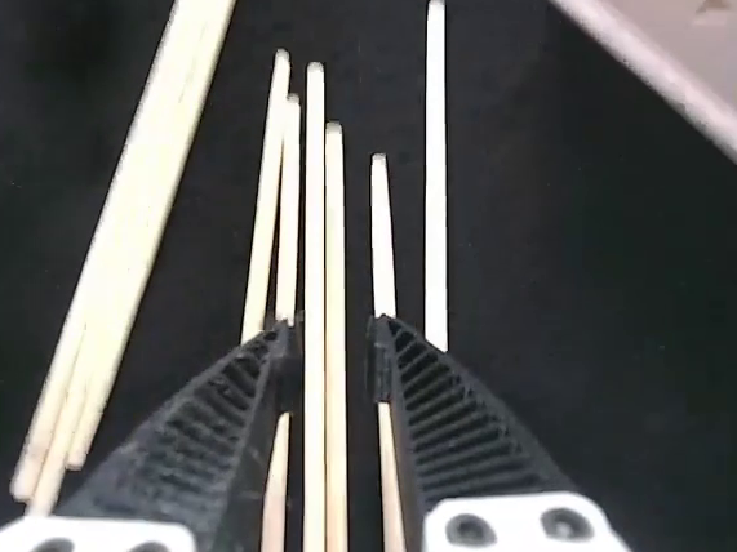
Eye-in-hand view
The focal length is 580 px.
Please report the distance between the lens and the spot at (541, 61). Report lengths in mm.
200 millimeters
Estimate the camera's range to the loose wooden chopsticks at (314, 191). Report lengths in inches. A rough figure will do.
7 inches
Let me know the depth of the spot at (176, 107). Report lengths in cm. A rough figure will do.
19 centimeters
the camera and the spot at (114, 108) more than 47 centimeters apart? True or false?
False
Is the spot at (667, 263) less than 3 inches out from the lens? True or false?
False
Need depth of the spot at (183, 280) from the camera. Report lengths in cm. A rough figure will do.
18 centimeters
